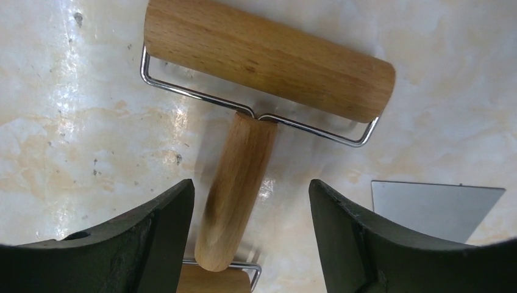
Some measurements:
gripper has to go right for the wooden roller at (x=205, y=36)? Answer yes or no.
no

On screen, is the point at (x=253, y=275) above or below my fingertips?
below

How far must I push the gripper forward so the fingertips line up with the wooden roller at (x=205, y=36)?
2.0 cm

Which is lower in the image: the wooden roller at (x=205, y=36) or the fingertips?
the fingertips

